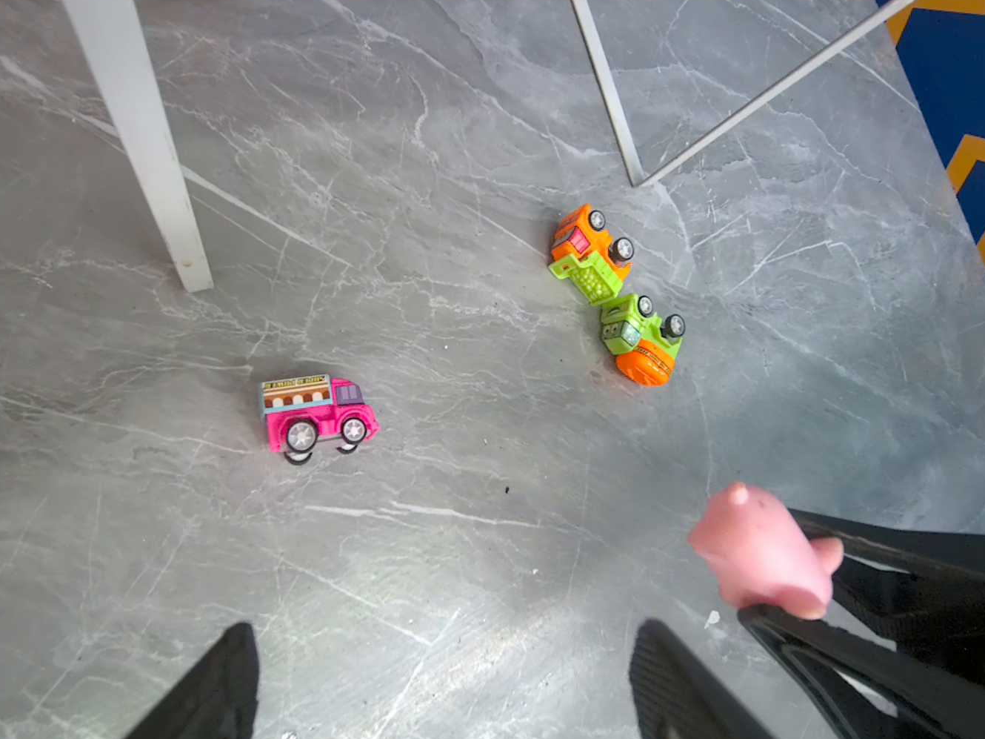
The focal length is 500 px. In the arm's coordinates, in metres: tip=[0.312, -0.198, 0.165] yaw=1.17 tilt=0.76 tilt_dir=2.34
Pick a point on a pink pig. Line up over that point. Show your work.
Pink pig: at (771, 568)
Spot straight below the gripper: (331, 554)
Error right in the image ≈ 0.112 m
Error up in the image ≈ 0.006 m, ignoring height (the point only appears below the landing spot because of the viewpoint)
Image right, in the arm's axes = (cos(yaw), sin(yaw)) = (cos(1.17), sin(1.17)) = (0.390, 0.921)
Image up, in the arm's axes = (-sin(yaw), cos(yaw)) = (-0.921, 0.390)
Move = error right × image right + error up × image up = 0.112 × (0.390, 0.921) + 0.006 × (-0.921, 0.390) = (0.038, 0.105) m
Goal = tip + move = (0.312, -0.198) + (0.038, 0.105) = (0.350, -0.093) m
Length of the move = √(0.038² + 0.105²) = 0.112 m
Lined up before the move (within 0.02 m)? 0.112 ≥ 0.02, so no
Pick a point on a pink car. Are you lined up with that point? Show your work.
Pink car: at (316, 407)
Spot straight below the gripper: (331, 554)
Error right in the image ≈ -0.012 m
Error up in the image ≈ 0.060 m
Image right, in the arm's axes = (cos(yaw), sin(yaw)) = (cos(1.17), sin(1.17)) = (0.390, 0.921)
Image up, in the arm's axes = (-sin(yaw), cos(yaw)) = (-0.921, 0.390)
Move = error right × image right + error up × image up = -0.012 × (0.390, 0.921) + 0.060 × (-0.921, 0.390) = (-0.060, 0.012) m
Goal = tip + move = (0.312, -0.198) + (-0.060, 0.012) = (0.252, -0.186) m
Length of the move = √((-0.060)² + 0.012²) = 0.061 m
Lined up (within 0.02 m)? 0.061 ≥ 0.02, so no
